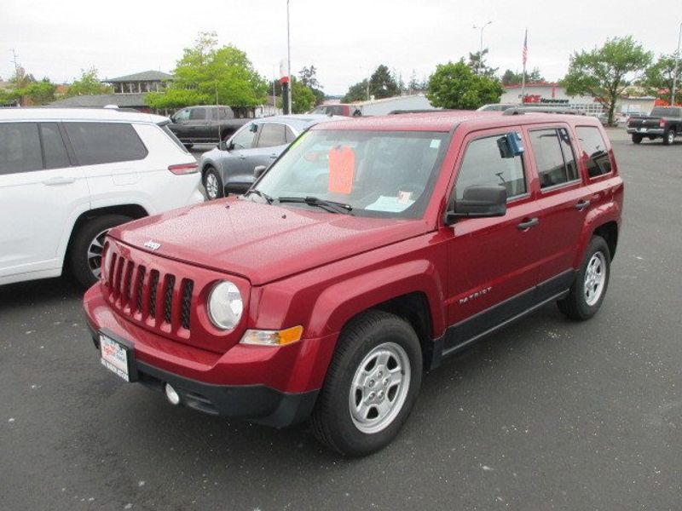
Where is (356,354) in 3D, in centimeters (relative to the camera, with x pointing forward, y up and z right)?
(292, -48, 8)

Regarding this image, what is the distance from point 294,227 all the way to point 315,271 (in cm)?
51

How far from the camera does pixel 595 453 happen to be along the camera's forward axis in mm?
3244

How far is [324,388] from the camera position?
2.88 metres

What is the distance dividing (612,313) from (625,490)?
2.81 meters

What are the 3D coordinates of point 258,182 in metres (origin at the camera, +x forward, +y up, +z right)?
(4.38, 0.53, -0.60)

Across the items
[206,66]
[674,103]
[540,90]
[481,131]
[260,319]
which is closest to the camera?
[260,319]

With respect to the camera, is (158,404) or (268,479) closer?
(268,479)

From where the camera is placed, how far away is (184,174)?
6.38 metres

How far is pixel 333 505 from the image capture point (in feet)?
9.25

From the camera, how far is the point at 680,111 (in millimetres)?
30078

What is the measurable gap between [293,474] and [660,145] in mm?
31941

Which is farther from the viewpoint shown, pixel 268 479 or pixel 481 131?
pixel 481 131

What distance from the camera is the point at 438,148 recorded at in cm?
359

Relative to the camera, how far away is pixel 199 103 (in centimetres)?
4803

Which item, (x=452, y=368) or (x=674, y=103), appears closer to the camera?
(x=452, y=368)

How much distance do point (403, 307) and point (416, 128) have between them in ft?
3.91

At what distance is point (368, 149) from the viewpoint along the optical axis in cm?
388

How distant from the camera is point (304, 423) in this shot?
3299 mm

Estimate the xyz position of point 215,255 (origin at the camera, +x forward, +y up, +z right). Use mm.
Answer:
(2852, -2, -599)

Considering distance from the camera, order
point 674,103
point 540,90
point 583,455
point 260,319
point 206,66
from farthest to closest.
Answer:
point 540,90 → point 674,103 → point 206,66 → point 583,455 → point 260,319

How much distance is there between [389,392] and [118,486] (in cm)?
146

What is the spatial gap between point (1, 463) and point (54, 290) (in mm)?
3226
